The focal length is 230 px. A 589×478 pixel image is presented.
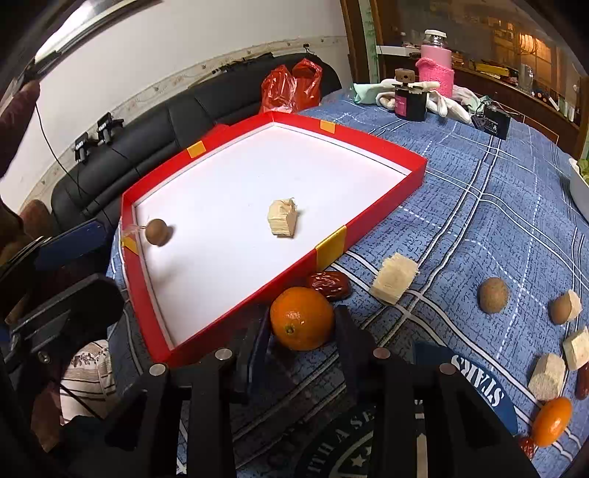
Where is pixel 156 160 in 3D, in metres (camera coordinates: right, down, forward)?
(-0.601, -0.387, 0.749)

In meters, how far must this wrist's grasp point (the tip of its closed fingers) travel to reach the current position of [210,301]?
0.057

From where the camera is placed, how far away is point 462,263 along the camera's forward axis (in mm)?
118

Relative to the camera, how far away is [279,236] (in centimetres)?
15.2

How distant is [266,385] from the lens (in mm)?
94

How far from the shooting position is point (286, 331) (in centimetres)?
9.6

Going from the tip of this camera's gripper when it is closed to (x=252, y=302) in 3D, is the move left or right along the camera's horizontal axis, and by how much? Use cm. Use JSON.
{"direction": "left", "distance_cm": 2.3}

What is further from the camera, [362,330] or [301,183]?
[301,183]

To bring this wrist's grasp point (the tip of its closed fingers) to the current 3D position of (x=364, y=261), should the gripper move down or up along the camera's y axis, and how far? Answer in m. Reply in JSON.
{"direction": "up", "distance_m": 0.031}

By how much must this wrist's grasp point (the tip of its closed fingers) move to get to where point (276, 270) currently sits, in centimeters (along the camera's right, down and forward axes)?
(-1.6, -2.6, 0.7)

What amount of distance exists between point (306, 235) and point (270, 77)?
32.33 inches

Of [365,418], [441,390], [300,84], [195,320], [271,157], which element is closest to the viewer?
[441,390]

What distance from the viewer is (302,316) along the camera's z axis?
0.096 meters

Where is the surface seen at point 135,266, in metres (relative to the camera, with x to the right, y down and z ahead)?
(-0.130, 0.011, 0.144)

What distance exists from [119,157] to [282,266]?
0.968m

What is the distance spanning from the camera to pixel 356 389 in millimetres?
62

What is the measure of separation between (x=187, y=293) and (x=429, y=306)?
14.9 cm

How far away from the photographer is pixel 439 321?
0.101 metres

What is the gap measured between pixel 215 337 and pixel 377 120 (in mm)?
320

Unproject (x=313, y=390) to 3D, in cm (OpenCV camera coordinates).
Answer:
(0.6, 6.4, 9.0)

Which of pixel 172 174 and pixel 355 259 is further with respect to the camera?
pixel 172 174

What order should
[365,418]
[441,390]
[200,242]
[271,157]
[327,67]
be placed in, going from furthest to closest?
[327,67] > [271,157] > [200,242] > [365,418] > [441,390]

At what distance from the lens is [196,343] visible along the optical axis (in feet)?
0.309

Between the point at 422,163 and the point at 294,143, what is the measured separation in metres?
0.142

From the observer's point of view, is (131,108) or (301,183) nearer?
(301,183)

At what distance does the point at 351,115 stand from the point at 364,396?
0.341 meters

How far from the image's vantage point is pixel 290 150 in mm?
223
